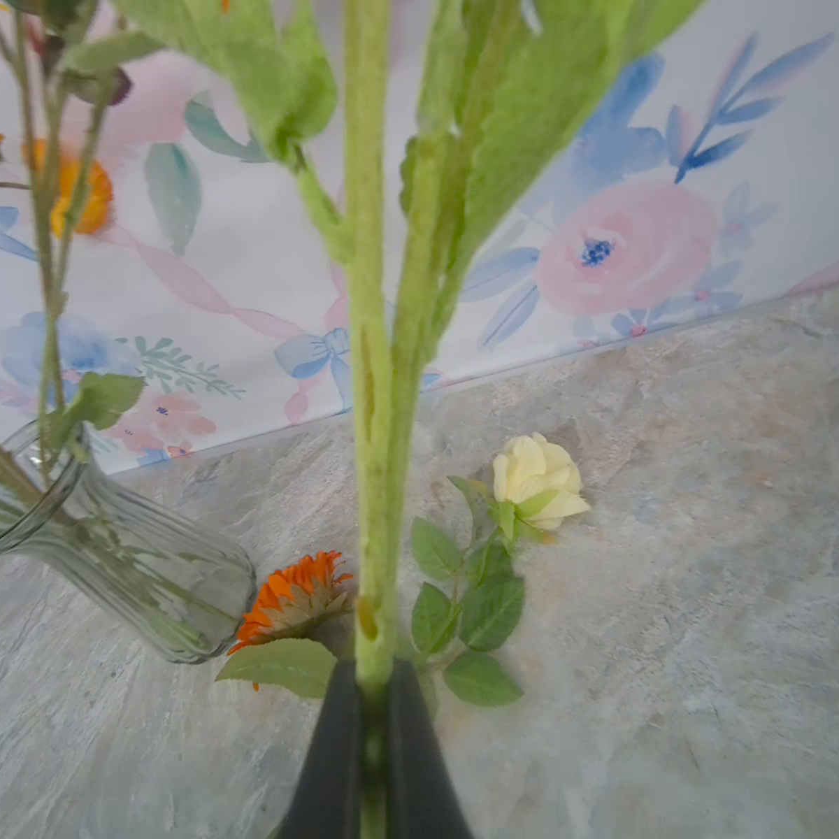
In the camera's frame, with x right, y down, z forward, what is the (x, y, z) position of the orange sunflower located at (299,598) in centimeters?
(-6.0, 12.6, 35.6)
How many centimeters is the cream rose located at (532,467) from the camera along each axis? The axes are x right, y down, z forward; give signed x, y, z.
(11.8, 3.4, 36.2)
